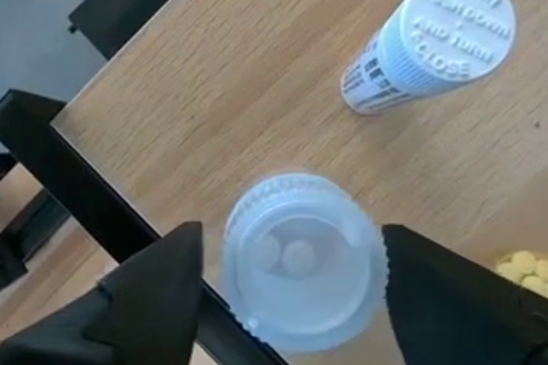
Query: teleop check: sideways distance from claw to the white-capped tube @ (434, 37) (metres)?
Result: right 0.018 m
